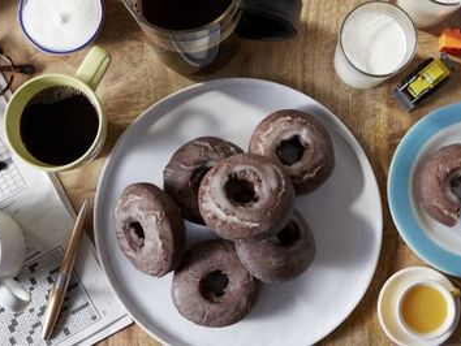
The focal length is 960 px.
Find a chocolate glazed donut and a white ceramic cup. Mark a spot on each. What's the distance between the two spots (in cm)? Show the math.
Chocolate glazed donut: pixel (246, 198), depth ≈ 83.1 cm
White ceramic cup: pixel (448, 305), depth ≈ 89.0 cm
Offset across the image ≈ 21.2 cm
Depth offset = 89.0 - 83.1 = 5.9 cm
Total distance = √(offset across the image² + depth offset²) = √(21.2² + 5.9²) = 22.0 cm
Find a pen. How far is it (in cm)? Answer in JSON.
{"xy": [63, 276], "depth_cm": 90.0}
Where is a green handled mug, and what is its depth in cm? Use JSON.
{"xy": [47, 81], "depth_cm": 87.4}
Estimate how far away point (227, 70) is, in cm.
92.4
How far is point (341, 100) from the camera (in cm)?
92.5
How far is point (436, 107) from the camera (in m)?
0.926
